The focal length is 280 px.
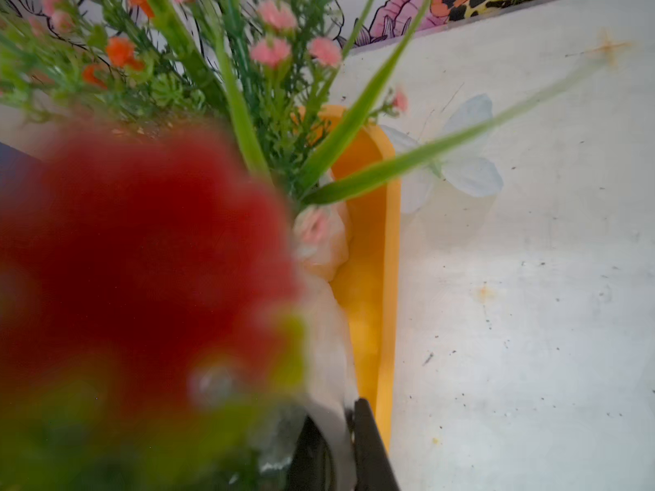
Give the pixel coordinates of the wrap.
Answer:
(329,348)

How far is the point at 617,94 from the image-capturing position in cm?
20.7

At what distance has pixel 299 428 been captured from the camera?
0.250ft

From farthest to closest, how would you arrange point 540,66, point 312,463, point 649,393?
1. point 540,66
2. point 649,393
3. point 312,463

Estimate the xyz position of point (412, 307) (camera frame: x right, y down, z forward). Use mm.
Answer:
(66, 45, 208)

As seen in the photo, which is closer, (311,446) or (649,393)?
(311,446)

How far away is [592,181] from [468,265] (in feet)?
0.35

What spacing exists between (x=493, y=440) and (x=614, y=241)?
15.2 centimetres

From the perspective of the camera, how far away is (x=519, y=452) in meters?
0.17

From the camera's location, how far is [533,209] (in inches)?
7.99

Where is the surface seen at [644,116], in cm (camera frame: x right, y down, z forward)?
(23.4, -8.8, 19.8)

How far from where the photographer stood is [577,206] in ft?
0.64

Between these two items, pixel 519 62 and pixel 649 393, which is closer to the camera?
pixel 649 393

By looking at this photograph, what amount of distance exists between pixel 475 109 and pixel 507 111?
0.03 meters

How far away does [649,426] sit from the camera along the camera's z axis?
0.16 m

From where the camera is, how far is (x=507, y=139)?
0.725ft

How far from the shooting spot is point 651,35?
21.0 cm

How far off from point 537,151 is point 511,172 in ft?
0.08
